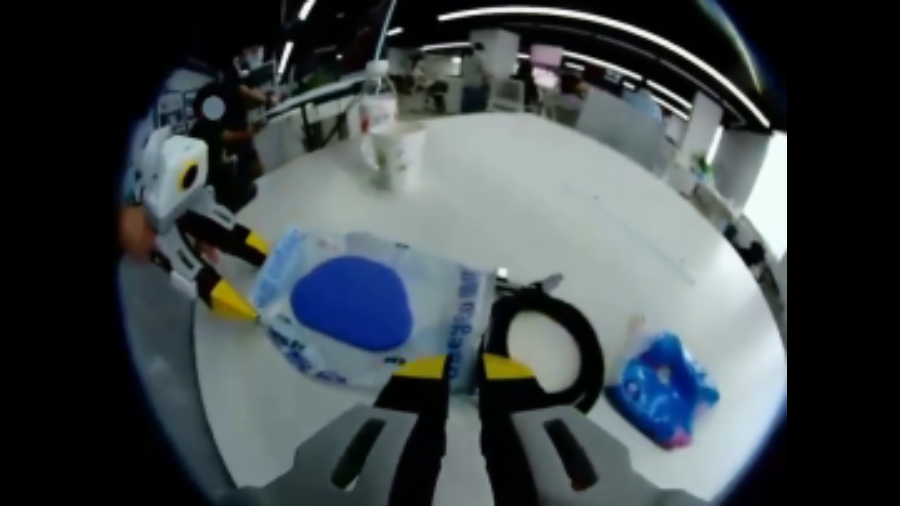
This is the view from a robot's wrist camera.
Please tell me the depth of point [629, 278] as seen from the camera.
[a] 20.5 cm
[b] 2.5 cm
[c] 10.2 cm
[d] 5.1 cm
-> [a]
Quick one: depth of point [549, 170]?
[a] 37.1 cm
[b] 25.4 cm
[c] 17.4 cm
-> [a]
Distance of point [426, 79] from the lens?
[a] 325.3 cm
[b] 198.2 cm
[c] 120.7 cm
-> [a]
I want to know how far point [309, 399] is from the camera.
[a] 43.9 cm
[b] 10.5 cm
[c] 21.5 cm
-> [b]
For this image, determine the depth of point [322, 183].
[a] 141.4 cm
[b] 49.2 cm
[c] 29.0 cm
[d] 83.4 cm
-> [c]
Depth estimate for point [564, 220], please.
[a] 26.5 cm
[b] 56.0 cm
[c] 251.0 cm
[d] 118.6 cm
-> [a]
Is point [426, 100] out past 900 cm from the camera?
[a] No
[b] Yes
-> [a]
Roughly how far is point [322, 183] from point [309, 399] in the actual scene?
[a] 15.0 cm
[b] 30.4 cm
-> [b]
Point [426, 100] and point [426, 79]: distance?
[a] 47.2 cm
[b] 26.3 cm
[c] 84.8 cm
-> [a]
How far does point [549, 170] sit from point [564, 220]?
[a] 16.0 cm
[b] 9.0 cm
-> [a]
